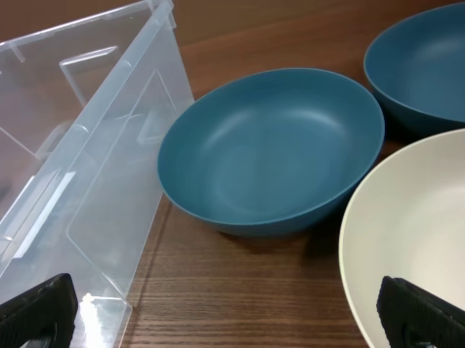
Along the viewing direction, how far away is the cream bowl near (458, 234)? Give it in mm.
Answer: Roughly 220 mm.
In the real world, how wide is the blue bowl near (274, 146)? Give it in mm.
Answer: Roughly 191 mm.
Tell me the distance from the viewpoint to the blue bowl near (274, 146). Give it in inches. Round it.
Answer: Roughly 13 in.
